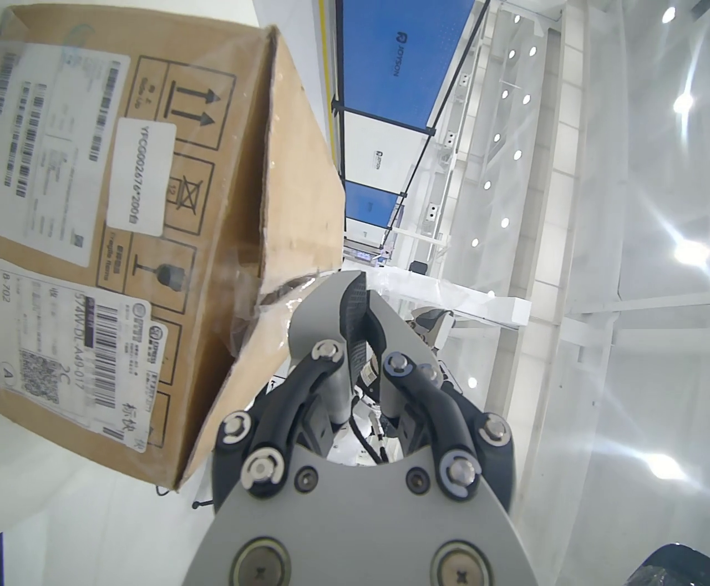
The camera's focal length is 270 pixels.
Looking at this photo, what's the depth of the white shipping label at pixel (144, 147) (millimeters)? 112 millimeters
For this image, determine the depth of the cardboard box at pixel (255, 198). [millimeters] 135 millimeters
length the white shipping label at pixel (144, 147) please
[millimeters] 50 millimeters
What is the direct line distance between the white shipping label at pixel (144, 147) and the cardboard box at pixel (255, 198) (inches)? 2.0 inches
